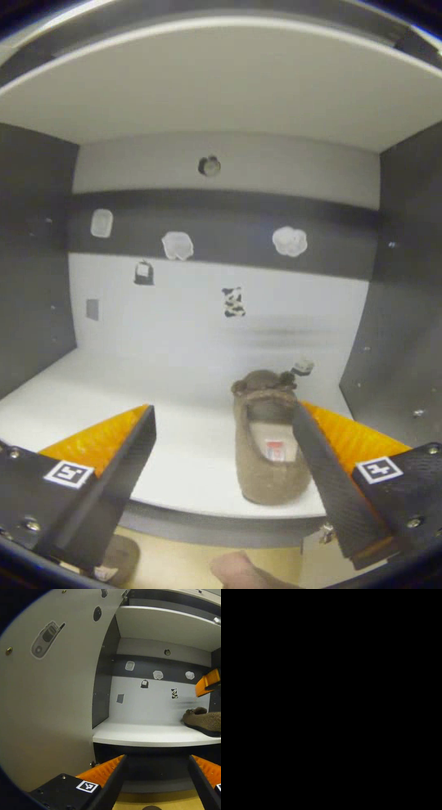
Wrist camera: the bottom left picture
Q: Could you estimate how far the cabinet shelf at 144,735 is from the camera in centimetres?
A: 30.6cm
Q: Could you estimate how far the spot at 73,711 is from the camera in centimetres?
A: 19.3cm
Q: Could you estimate how far the spot at 92,666 is from the camera in centimetres?
A: 24.3cm
Q: Could you estimate how far the spot at 185,686 is from the camera in centimetres?
A: 46.1cm
Q: Could you estimate how far the spot at 180,767 is from the camera in centimetres?
A: 32.8cm
Q: Could you estimate how far the spot at 76,726 is from the camera in centimetres?
A: 20.5cm
Q: How far does the camera sit from the spot at 145,694 in centimetres?
A: 50.4cm
